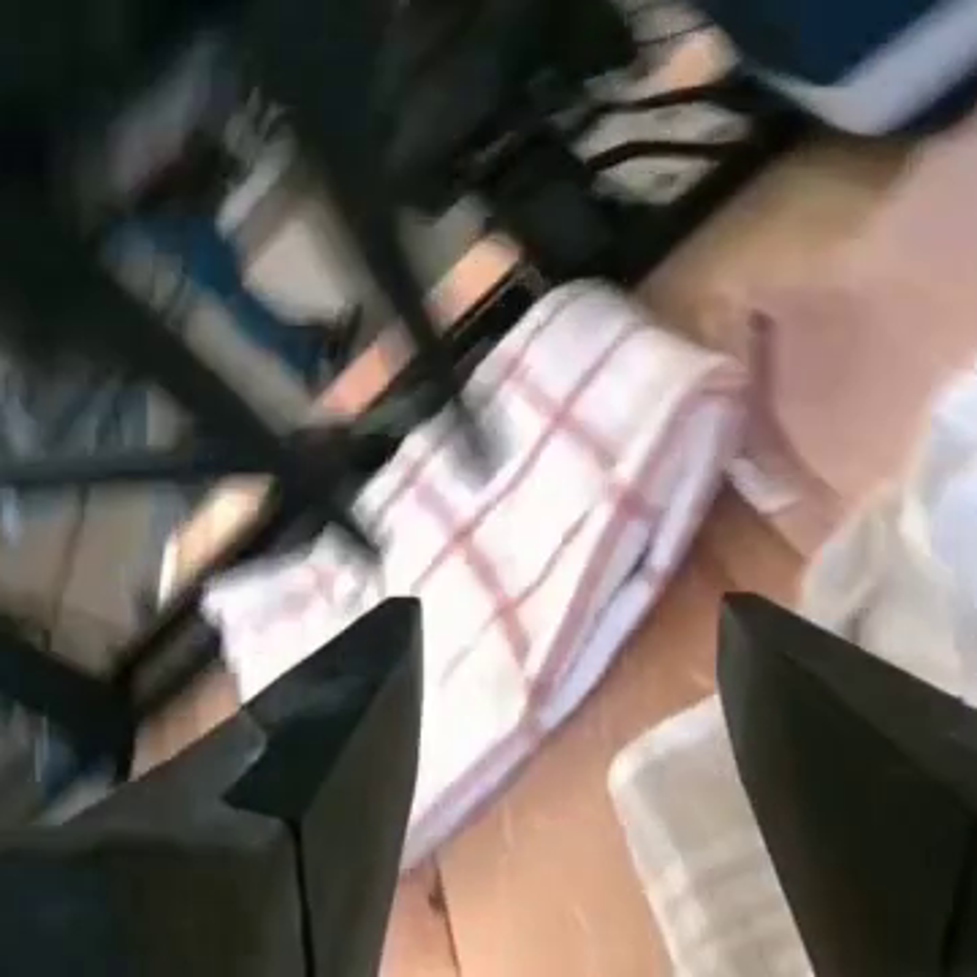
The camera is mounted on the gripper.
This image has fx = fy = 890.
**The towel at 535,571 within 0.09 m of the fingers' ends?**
No.

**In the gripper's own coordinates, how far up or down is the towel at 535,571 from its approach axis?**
Down by 0.078 m.

